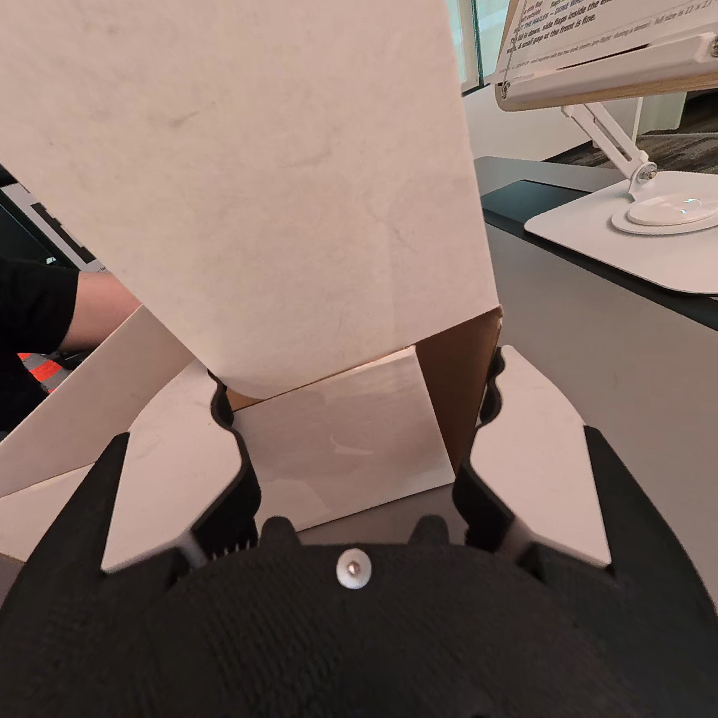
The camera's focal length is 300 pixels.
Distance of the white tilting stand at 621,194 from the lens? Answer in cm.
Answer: 34.2 centimetres
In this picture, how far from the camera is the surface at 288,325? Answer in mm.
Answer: 94 millimetres
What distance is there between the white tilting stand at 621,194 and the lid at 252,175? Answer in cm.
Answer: 44.6 centimetres
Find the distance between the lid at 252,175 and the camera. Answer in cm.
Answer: 7.0 centimetres
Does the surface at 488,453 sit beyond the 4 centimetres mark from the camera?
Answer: yes
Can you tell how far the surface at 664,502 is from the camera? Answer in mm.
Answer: 133 millimetres
